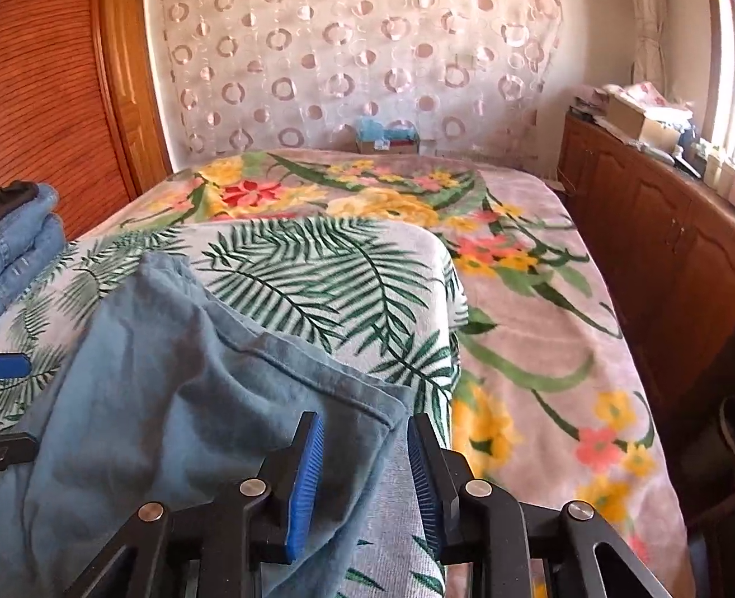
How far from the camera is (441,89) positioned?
5.180ft

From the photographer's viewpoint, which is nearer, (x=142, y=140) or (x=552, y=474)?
(x=552, y=474)

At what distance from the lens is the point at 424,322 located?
0.230 meters

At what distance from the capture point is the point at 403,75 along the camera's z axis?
157.6 cm

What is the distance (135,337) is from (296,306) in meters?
0.114

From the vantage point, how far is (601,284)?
0.683 metres

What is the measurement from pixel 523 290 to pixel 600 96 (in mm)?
1396

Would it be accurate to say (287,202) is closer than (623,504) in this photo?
No

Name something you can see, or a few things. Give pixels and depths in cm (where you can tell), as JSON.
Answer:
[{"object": "floral blanket", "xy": [535, 318], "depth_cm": 59.5}, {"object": "slatted wardrobe", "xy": [22, 94]}]

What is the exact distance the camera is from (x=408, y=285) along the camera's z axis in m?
0.261

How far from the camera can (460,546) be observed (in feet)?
0.190

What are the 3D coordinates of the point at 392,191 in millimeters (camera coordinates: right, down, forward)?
(75, -325, 1023)

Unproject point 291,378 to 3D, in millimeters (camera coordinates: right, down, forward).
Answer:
(-38, 40, 169)

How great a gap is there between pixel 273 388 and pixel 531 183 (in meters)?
1.214

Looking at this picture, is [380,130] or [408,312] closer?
[408,312]

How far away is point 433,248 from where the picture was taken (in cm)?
29.9

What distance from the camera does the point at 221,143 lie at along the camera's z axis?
6.252 feet

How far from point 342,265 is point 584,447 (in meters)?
0.415
